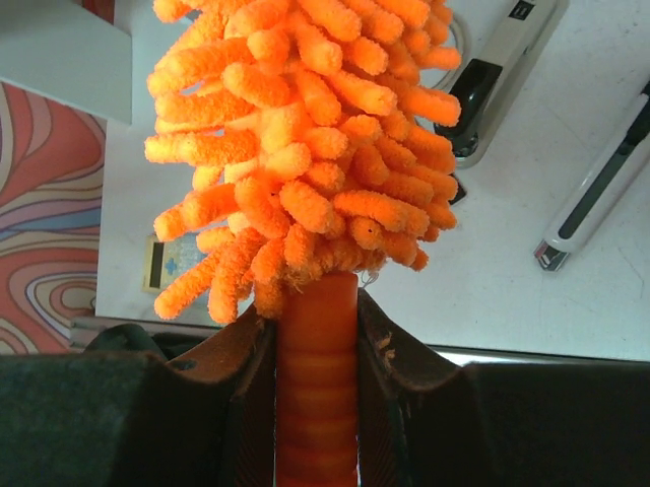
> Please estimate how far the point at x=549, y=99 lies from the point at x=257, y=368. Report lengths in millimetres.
About 339 millimeters.
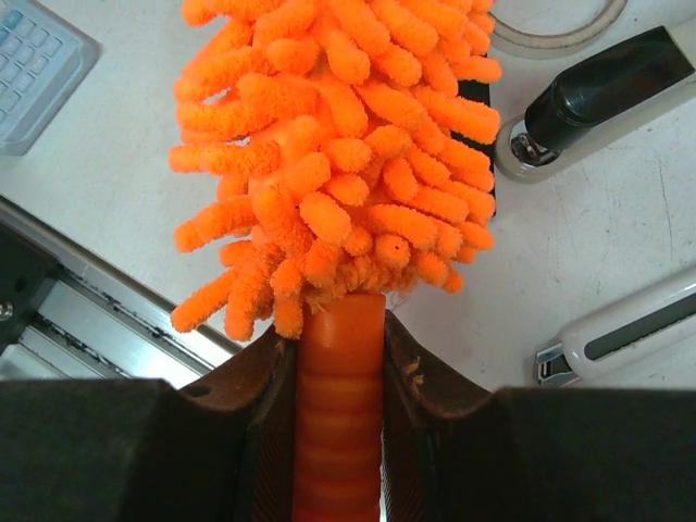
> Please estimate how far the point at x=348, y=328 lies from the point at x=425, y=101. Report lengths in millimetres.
About 66 millimeters.
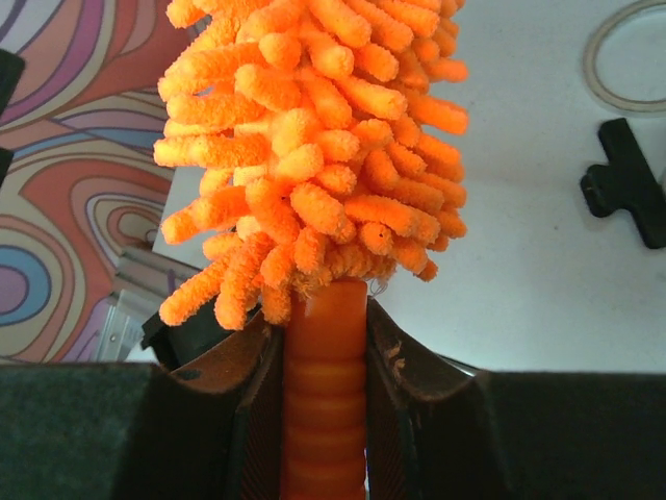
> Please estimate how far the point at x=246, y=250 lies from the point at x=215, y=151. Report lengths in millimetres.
About 25 millimeters.
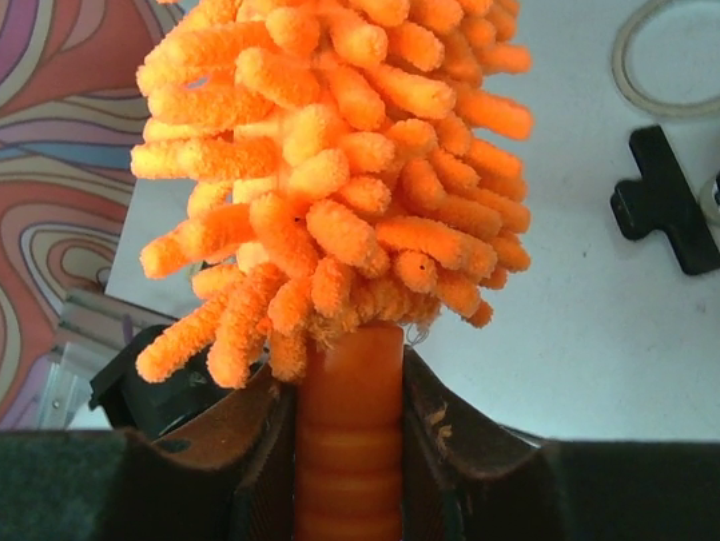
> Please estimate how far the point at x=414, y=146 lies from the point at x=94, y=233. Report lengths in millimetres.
About 612 millimeters.
